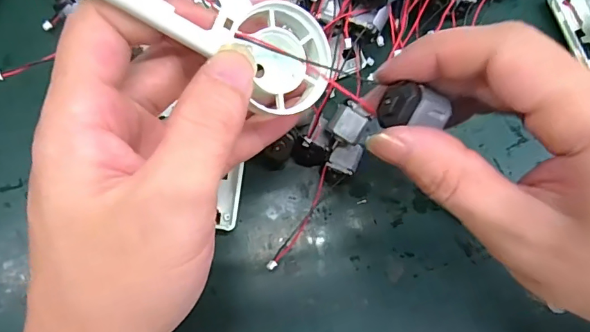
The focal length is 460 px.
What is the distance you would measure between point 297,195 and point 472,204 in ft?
0.417

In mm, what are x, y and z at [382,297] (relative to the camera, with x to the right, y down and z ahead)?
(49, 75, 260)

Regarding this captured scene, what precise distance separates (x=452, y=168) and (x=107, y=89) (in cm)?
11.6

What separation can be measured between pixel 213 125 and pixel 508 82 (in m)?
0.093

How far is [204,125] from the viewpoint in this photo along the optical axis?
13.8 centimetres

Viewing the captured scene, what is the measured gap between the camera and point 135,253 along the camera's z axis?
12.7 cm

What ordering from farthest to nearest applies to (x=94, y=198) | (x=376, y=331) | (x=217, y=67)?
(x=376, y=331)
(x=217, y=67)
(x=94, y=198)

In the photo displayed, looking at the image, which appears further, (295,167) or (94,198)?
(295,167)

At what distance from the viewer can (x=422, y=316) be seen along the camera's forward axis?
26.0 centimetres

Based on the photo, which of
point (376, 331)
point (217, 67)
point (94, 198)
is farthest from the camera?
point (376, 331)

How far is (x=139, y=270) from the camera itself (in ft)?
0.420

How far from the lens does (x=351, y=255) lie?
0.870 ft

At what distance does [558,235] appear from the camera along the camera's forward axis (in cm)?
14.8

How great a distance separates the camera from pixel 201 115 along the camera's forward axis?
0.456 ft

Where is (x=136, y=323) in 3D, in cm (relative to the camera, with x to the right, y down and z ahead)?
(-4.8, 4.7, 13.4)

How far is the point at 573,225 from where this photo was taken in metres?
0.144

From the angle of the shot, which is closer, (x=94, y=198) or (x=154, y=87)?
(x=94, y=198)

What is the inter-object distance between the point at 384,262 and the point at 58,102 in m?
0.192

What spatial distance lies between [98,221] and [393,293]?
0.184 meters

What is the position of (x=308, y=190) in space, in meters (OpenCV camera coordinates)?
(0.007, 0.015, 0.272)

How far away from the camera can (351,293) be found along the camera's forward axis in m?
0.259

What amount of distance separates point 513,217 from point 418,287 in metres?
0.121

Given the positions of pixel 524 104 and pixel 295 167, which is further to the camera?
pixel 295 167
